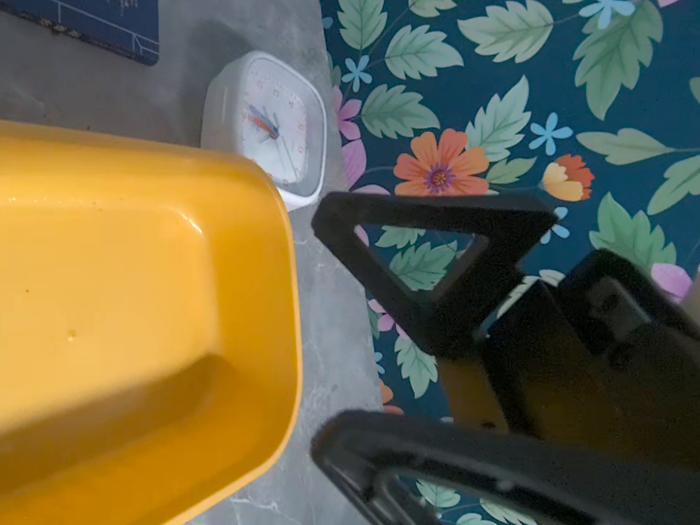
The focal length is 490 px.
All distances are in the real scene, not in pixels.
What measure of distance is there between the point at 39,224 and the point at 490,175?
0.426m

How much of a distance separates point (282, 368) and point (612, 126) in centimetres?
34.8

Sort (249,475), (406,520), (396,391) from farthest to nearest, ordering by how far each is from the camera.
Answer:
(396,391), (249,475), (406,520)

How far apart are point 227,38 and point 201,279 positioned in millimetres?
173

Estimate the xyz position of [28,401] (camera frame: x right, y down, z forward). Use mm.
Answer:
(-152, 63, 197)

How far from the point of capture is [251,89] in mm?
316

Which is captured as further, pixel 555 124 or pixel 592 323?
pixel 555 124

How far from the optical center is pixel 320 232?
18.8cm

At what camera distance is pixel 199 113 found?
1.058 feet

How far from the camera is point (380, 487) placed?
9.7 cm

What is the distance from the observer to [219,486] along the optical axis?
0.763ft

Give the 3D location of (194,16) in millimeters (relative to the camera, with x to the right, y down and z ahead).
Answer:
(-107, -159, 325)

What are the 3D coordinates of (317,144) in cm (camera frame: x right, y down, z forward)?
(-2.7, -8.0, 36.7)

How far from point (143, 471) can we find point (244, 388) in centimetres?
8.5

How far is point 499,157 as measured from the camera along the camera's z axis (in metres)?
0.523

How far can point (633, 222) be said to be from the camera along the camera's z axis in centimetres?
49.8

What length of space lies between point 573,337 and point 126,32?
0.257 m

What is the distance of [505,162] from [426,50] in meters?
0.124

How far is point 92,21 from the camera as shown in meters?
0.240

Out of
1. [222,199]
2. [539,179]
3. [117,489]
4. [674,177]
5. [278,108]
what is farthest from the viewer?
[539,179]

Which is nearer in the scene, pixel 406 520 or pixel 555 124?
pixel 406 520

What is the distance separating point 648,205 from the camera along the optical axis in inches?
19.35
